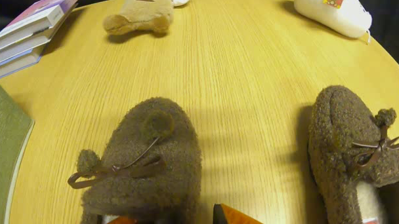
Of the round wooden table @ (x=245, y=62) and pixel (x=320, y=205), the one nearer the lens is pixel (x=320, y=205).
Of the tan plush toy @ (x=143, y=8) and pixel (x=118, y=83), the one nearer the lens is pixel (x=118, y=83).
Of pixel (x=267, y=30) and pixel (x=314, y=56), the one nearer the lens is pixel (x=314, y=56).
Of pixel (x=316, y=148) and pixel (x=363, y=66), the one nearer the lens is pixel (x=316, y=148).
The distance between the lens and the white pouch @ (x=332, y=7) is 30.0 cm.
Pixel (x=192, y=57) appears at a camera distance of 30.4 cm.
